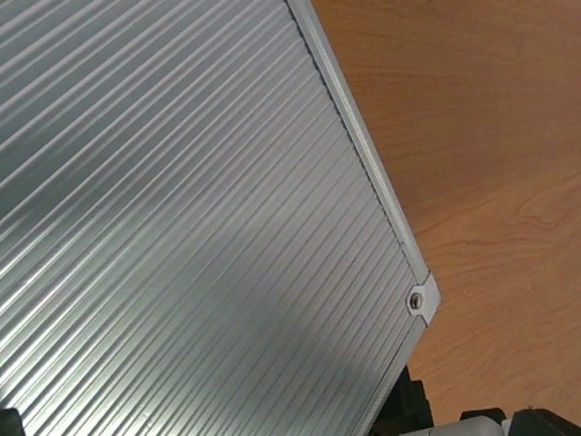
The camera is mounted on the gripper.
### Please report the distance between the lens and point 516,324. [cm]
approx. 42.3 centimeters

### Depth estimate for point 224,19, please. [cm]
approx. 13.2 centimeters

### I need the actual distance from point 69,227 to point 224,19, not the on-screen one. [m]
approx. 0.065 meters

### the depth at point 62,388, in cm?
approx. 10.1 centimeters

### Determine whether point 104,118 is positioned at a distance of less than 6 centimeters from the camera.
no

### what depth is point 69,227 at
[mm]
approx. 103 millimeters

